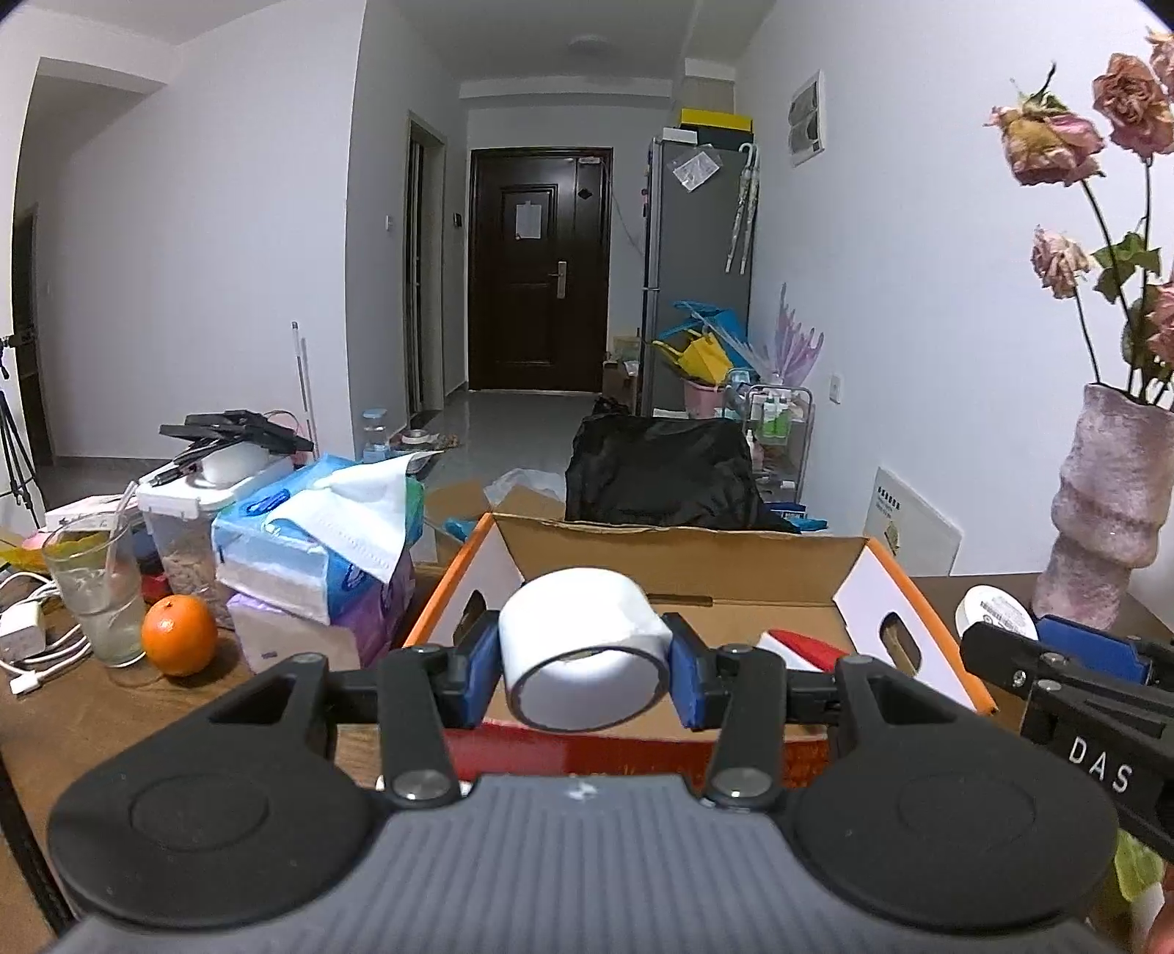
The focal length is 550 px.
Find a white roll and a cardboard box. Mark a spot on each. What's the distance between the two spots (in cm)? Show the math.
White roll: pixel (585, 643), depth ≈ 11.8 cm
Cardboard box: pixel (837, 591), depth ≈ 44.2 cm
Difference across the image ≈ 22.9 cm
Depth difference = 44.2 - 11.8 = 32.4 cm
Total distance = √(difference across the image² + depth difference²) = √(22.9² + 32.4²) = 39.7 cm
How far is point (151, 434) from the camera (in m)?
2.513
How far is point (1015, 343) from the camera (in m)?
0.764
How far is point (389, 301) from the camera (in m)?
2.877
